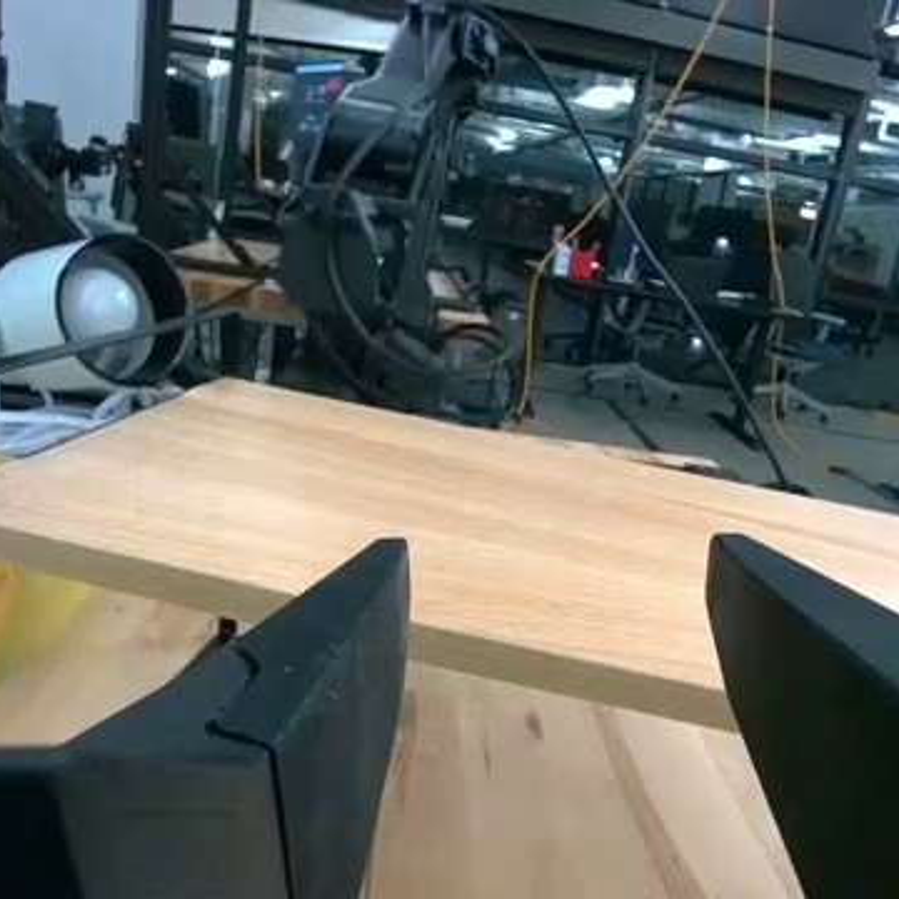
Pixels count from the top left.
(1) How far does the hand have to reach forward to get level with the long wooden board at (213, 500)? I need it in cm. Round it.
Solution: 15
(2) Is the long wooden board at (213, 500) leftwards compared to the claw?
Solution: yes
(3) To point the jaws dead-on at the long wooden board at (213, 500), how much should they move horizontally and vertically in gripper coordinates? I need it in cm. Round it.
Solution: 11 left / 6 down
